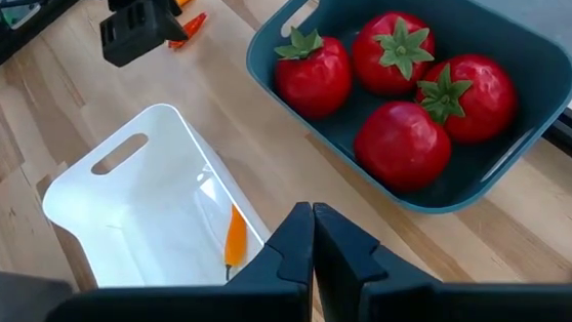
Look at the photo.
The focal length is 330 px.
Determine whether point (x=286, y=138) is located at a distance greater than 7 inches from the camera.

Yes

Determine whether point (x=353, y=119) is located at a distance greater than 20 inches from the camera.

No

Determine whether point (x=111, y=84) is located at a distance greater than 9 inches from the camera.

Yes

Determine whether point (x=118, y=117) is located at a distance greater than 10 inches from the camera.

Yes

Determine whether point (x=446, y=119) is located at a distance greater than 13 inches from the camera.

No

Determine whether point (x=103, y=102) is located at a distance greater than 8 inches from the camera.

Yes

